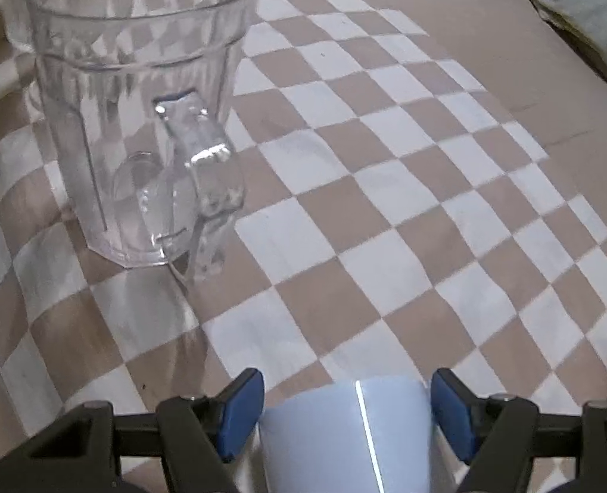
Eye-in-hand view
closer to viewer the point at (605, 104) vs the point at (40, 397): the point at (40, 397)
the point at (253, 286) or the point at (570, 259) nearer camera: the point at (253, 286)
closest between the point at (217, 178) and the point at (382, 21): the point at (217, 178)
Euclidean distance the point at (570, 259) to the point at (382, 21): 10.3 in
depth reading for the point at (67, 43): 3.7 in
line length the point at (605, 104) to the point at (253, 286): 28.4 in
